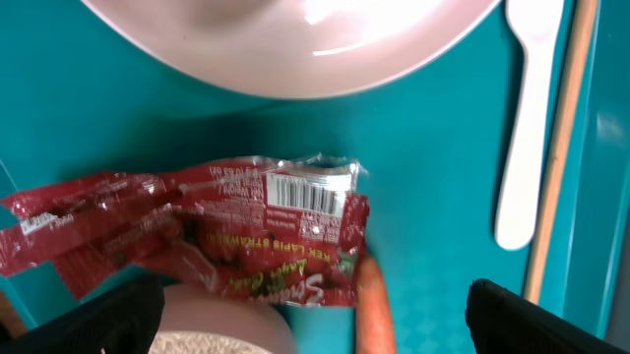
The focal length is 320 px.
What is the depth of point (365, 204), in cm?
13.5
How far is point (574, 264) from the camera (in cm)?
19.0
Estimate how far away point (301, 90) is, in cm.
11.8
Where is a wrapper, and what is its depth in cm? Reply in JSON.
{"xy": [197, 231], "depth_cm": 14.7}
